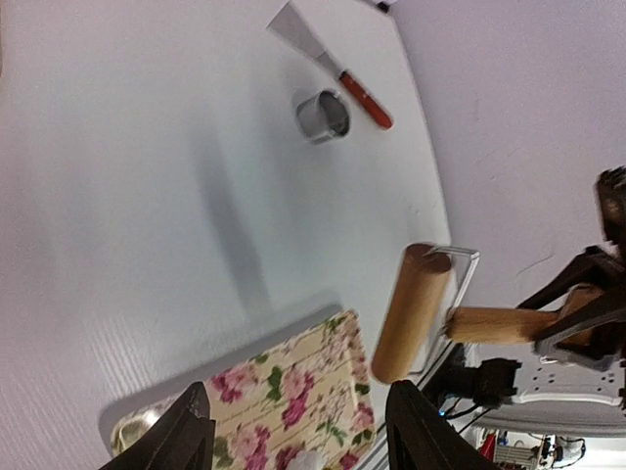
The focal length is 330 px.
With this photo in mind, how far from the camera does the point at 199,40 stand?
287 mm

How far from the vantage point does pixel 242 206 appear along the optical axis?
1.007 ft

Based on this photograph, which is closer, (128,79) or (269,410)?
(128,79)

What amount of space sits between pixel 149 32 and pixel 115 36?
34mm

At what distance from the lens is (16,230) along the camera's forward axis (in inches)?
6.59

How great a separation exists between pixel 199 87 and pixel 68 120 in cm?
12.6

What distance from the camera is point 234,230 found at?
297 millimetres

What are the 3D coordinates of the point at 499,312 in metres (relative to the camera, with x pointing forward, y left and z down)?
(0.188, -0.127, 0.055)

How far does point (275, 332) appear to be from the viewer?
31.6cm

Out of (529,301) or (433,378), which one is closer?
(529,301)

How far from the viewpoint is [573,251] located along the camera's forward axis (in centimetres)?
51.1

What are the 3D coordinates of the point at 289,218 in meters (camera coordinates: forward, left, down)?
(0.347, 0.016, -0.011)

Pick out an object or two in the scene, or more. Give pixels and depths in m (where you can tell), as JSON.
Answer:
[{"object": "red-handled scraper", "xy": [337, 71], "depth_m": 0.444}, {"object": "ring cutter", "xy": [323, 117]}]

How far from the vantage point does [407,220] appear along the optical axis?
1.735ft

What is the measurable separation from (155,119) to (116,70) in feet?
0.19

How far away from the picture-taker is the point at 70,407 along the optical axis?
17.5 centimetres

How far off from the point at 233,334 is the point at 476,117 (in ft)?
1.99
